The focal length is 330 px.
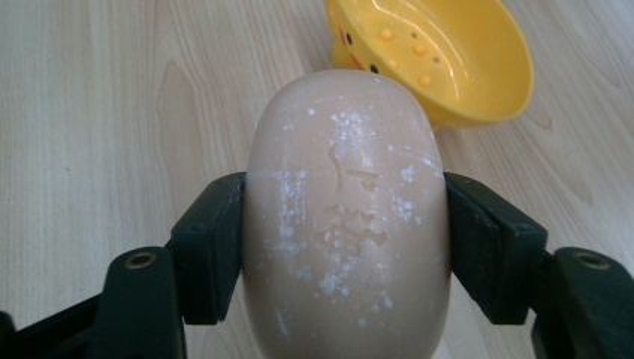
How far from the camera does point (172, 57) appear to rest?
20.8 centimetres

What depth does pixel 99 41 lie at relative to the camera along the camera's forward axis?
0.209m

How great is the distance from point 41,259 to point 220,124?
115 mm

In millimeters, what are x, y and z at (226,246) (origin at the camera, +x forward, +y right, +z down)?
(72, -20, 15)

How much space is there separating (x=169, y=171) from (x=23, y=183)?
0.078 meters

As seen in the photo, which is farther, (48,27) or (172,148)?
(48,27)

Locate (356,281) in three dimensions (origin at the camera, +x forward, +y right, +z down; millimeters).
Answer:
(67, 8, 21)

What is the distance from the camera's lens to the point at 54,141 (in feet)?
0.607

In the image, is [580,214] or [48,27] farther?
[48,27]

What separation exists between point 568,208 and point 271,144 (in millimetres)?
196

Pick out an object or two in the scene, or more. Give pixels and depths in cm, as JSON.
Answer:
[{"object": "yellow dish", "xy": [440, 57], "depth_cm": 19.6}, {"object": "soap bar", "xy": [344, 225], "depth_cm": 6.9}]

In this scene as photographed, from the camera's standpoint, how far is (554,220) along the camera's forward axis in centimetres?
18.7

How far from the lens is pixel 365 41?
0.151m

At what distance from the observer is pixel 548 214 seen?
0.615 feet

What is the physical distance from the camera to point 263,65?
0.688 ft

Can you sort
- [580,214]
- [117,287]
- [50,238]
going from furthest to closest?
[580,214]
[50,238]
[117,287]

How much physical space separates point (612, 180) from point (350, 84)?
208 mm

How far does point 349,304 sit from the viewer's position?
6.6 centimetres
